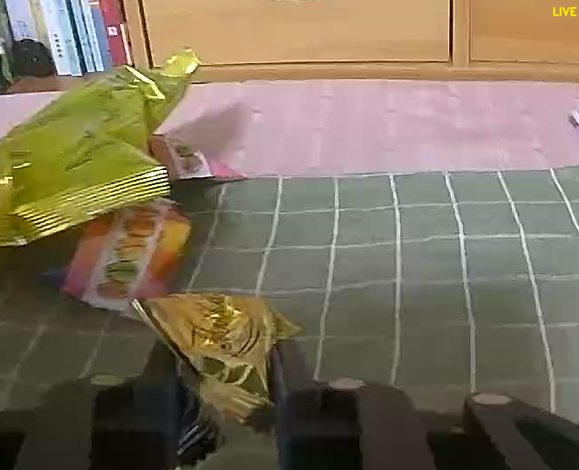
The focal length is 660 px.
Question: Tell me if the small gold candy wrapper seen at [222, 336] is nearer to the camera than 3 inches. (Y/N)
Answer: N

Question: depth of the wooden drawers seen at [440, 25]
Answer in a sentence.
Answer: The depth is 18.3 inches.

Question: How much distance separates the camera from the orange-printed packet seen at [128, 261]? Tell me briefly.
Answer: 10.3 inches.

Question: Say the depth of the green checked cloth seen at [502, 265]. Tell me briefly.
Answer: Roughly 11.3 inches from the viewpoint.

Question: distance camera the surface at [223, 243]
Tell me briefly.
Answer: Roughly 12.4 inches from the viewpoint.

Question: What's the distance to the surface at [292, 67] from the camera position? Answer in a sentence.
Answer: I'd say 19.3 inches.

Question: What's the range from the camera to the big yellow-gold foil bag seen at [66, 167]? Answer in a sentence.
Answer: I'd estimate 9.8 inches.

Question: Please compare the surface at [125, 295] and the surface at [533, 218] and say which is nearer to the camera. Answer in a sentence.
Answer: That's the surface at [125, 295].

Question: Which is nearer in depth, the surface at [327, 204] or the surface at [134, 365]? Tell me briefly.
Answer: The surface at [134, 365], it seems.

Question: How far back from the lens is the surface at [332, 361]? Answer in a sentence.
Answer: It's roughly 9.8 inches from the lens.

